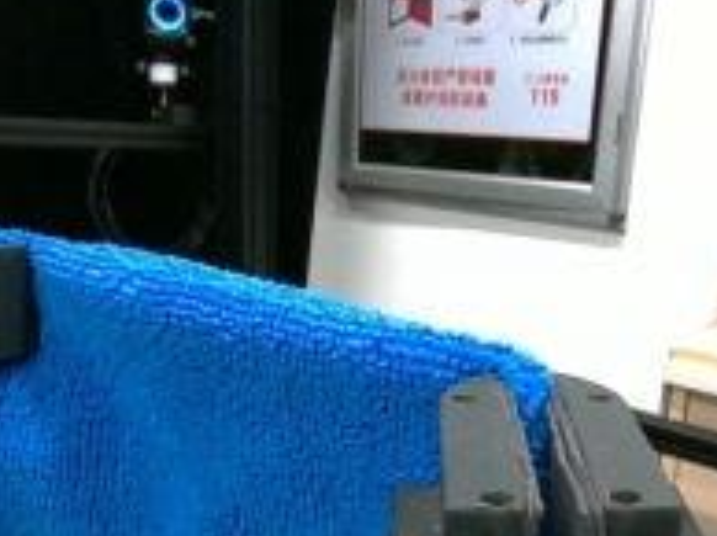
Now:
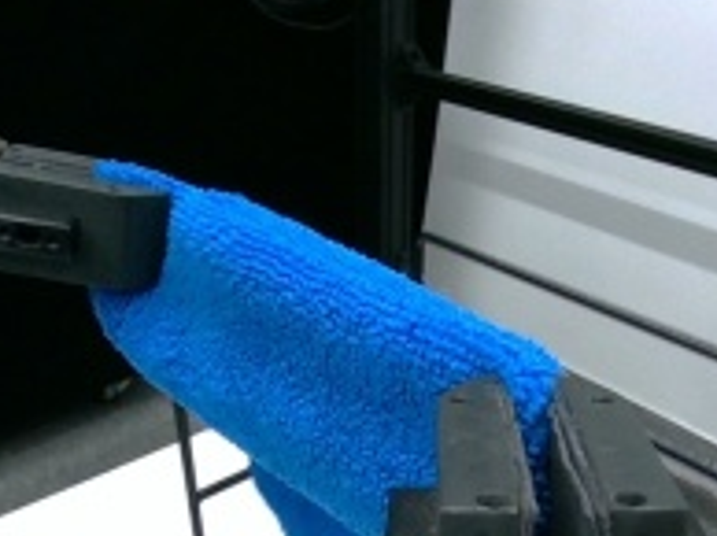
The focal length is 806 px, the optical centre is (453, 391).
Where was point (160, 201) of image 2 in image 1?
moved
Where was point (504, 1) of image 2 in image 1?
[362, 252]
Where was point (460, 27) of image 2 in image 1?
[321, 273]
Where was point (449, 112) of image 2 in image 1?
hidden
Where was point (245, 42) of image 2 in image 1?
hidden
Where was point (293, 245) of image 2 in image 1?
moved
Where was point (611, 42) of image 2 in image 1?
[461, 290]
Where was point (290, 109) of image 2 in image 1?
hidden
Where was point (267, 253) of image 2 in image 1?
moved
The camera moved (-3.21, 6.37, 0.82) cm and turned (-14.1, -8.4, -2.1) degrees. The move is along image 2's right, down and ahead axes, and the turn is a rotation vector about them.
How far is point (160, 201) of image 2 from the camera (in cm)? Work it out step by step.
Match in image 1: it moved, so can't triangulate
Estimated depth ~ 18.5 cm
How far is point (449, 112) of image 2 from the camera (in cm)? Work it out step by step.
Match in image 1: hidden, so can't triangulate
Estimated depth ~ 175.9 cm
